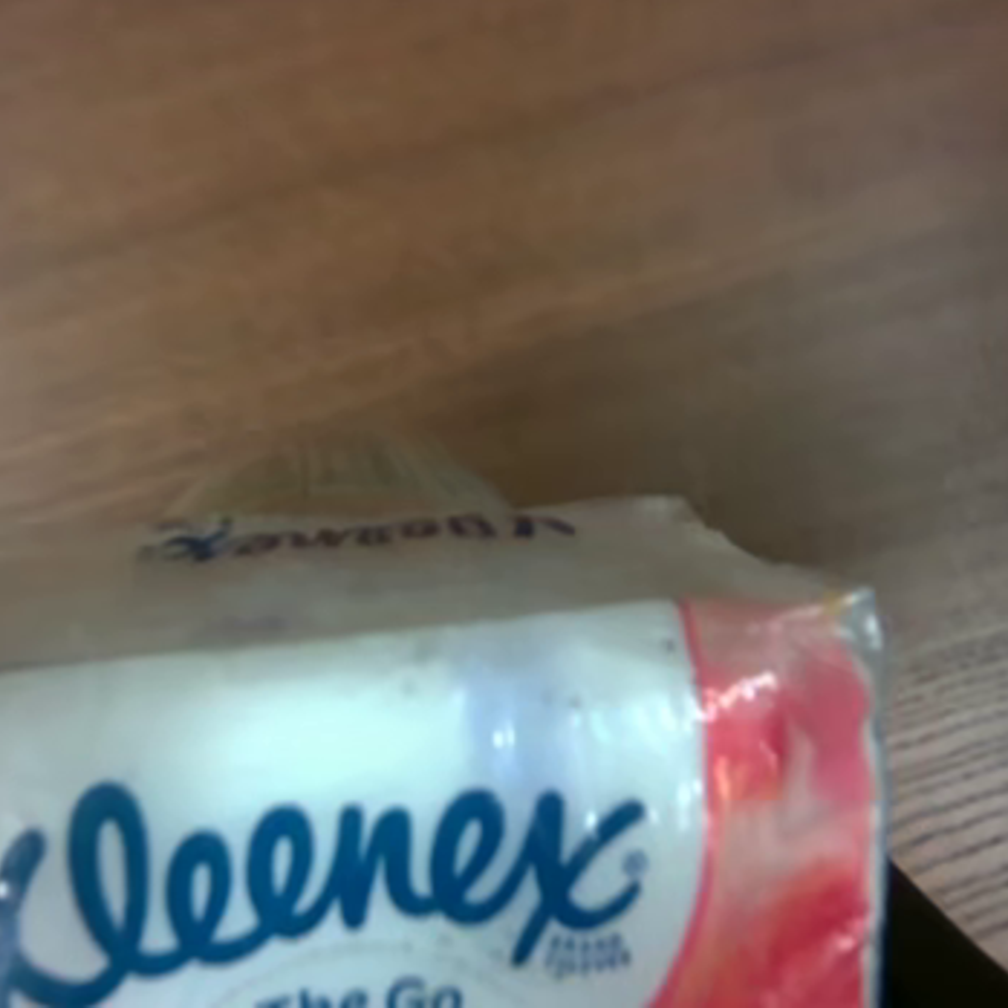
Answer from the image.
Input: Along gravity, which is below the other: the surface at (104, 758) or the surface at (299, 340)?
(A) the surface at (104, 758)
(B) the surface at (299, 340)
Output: B
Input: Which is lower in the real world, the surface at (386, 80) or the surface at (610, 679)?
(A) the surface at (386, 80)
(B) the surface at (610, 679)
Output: A
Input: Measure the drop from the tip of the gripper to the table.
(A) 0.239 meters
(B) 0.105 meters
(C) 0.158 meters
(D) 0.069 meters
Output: C
